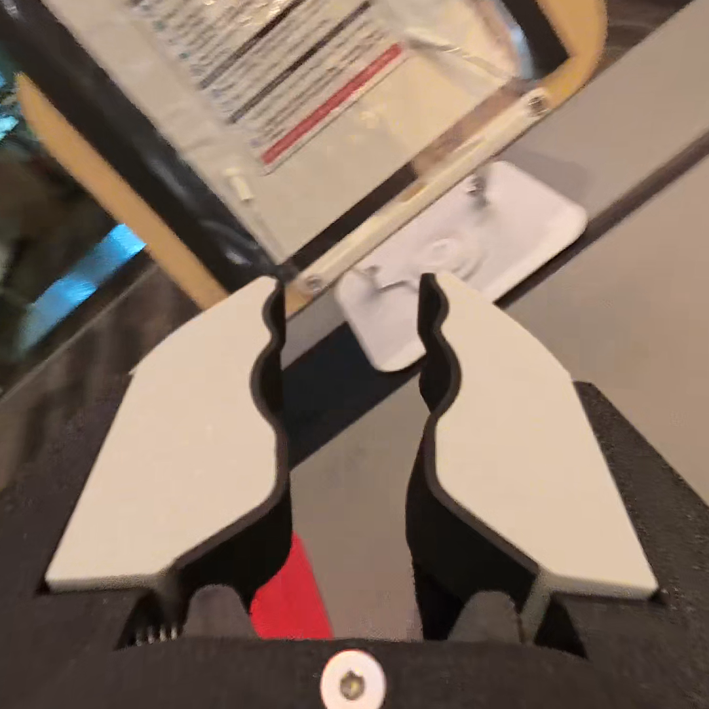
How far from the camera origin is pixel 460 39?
0.33m

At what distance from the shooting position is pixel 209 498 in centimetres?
7.3

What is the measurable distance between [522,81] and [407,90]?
0.254 ft

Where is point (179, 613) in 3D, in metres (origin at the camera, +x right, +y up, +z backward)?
(-0.021, -0.031, -0.067)

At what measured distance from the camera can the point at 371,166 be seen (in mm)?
351

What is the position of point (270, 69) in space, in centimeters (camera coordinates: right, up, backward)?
(-5.4, 18.3, -32.4)

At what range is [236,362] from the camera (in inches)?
3.81

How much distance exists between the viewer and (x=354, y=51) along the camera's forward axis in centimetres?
32.5

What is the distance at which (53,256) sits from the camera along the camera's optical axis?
4190mm

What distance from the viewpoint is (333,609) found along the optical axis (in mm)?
388

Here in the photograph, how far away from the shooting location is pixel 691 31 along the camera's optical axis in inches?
19.25

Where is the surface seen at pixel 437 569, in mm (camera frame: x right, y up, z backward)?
(12, -30, -76)

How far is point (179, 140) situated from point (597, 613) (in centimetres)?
35.2

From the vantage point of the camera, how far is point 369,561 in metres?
0.39

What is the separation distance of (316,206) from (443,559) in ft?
1.03
